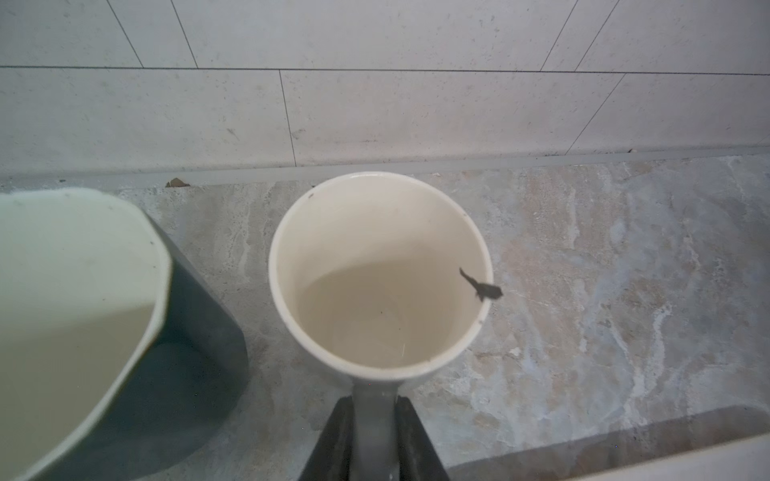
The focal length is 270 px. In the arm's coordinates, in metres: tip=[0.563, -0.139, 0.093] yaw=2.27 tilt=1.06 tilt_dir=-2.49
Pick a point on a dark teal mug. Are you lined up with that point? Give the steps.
Dark teal mug: at (187, 353)
Spot straight below the gripper: (369, 411)
Gap right in the image ≈ -0.060 m
Gap up in the image ≈ 0.014 m
Image right, in the arm's axes = (cos(yaw), sin(yaw)) = (cos(2.27), sin(2.27)) = (-0.644, 0.765)
Image up, in the arm's axes = (-sin(yaw), cos(yaw)) = (-0.765, -0.644)
Move = gap right × image right + gap up × image up = -0.060 × (-0.644, 0.765) + 0.014 × (-0.765, -0.644) = (0.028, -0.055) m
Target = tip + move = (0.563, -0.139) + (0.028, -0.055) = (0.591, -0.194) m
Distance to move = √(0.028² + (-0.055)²) = 0.062 m
Lined up (within 0.02 m)? 0.062 ≥ 0.02, so no
